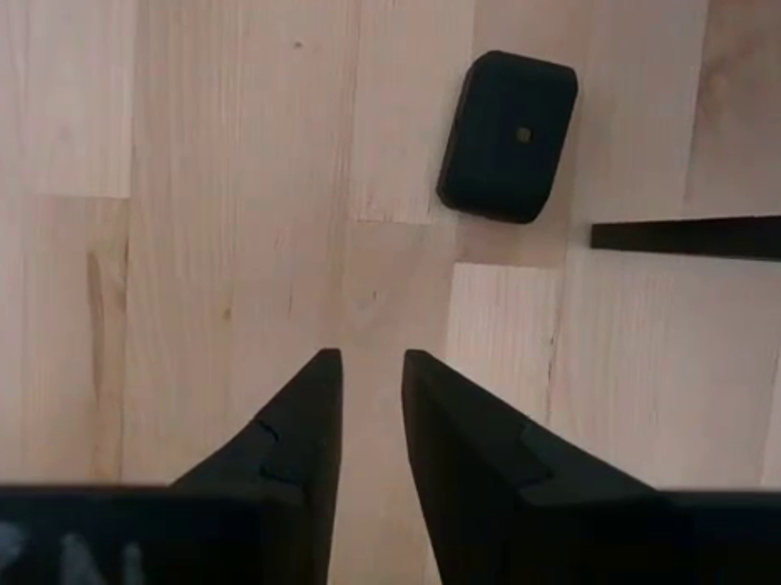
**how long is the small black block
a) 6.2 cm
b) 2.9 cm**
a

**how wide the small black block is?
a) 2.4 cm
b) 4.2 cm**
b

